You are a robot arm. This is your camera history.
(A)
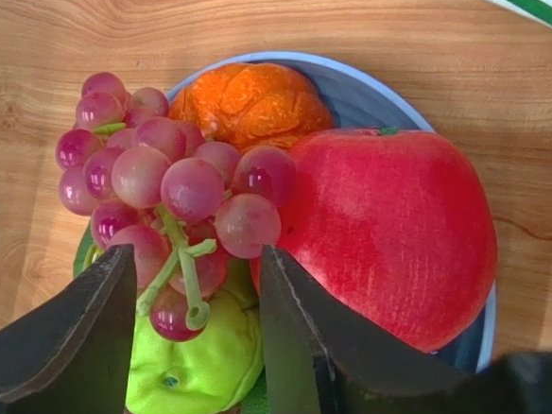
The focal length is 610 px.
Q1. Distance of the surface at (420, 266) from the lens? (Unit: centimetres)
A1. about 17.3 centimeters

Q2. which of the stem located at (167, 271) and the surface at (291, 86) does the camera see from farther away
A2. the surface at (291, 86)

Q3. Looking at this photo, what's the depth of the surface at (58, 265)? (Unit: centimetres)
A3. about 37.6 centimeters

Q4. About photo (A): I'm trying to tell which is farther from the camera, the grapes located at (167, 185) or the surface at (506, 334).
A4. the surface at (506, 334)

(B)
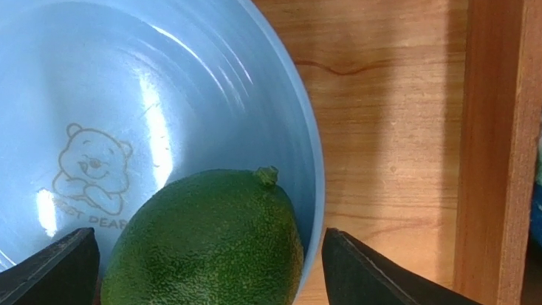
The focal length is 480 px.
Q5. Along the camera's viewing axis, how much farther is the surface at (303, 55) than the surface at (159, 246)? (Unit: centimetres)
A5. about 3.8 centimeters

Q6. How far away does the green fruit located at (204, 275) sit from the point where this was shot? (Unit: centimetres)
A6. about 14.0 centimeters

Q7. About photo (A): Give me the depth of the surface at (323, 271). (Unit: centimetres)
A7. about 17.7 centimeters

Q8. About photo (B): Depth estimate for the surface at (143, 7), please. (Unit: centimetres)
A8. about 17.6 centimeters

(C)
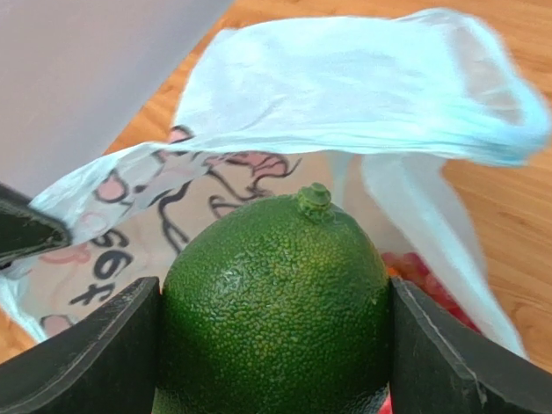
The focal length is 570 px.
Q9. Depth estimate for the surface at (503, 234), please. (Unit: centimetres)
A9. about 48.1 centimeters

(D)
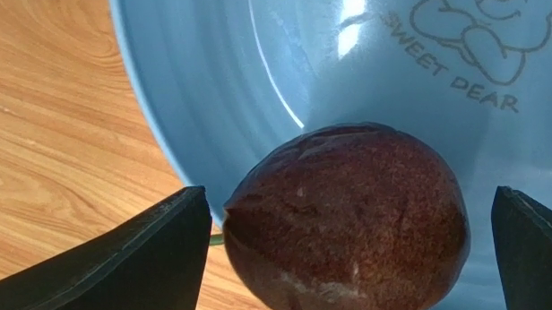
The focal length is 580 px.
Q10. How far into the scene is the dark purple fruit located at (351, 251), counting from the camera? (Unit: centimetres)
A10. about 13.0 centimeters

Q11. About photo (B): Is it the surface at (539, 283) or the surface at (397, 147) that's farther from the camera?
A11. the surface at (397, 147)

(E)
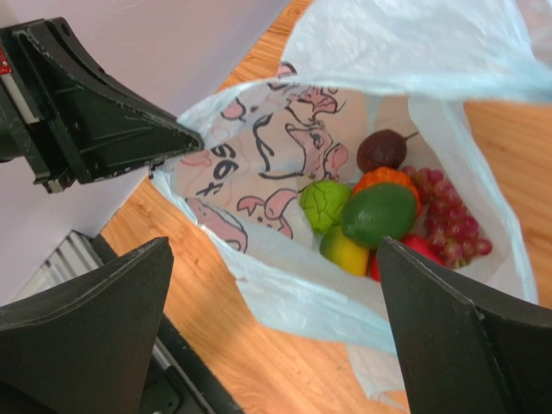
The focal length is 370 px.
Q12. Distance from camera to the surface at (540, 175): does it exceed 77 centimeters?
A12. nope

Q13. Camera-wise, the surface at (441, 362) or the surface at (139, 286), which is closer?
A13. the surface at (441, 362)

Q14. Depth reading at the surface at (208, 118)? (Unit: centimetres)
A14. about 25.5 centimeters

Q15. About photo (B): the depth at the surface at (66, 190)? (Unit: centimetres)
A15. about 20.2 centimeters

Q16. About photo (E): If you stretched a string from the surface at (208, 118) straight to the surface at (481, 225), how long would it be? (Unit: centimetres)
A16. about 28.8 centimeters

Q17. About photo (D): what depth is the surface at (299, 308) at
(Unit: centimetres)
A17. about 13.7 centimeters

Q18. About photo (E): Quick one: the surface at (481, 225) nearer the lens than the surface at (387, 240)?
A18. nope

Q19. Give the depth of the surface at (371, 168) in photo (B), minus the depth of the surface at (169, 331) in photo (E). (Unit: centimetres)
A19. -34.2 centimeters

